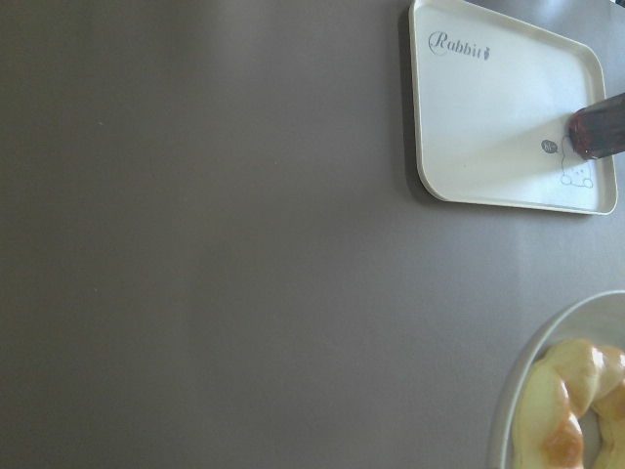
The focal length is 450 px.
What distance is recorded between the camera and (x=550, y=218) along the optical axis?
481mm
